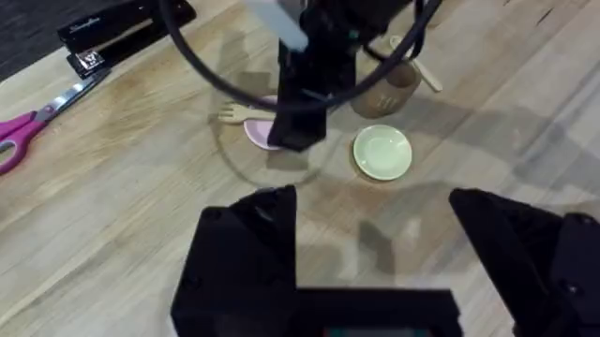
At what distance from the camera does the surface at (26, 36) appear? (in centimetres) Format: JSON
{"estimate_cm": 142.7}
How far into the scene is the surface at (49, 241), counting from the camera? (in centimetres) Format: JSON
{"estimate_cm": 39.8}
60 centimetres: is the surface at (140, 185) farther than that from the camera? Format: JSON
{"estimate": false}
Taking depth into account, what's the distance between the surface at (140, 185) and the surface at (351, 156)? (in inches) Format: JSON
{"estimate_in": 10.8}
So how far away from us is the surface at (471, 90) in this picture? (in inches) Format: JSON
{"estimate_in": 20.2}
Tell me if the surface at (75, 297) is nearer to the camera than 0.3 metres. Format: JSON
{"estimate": false}
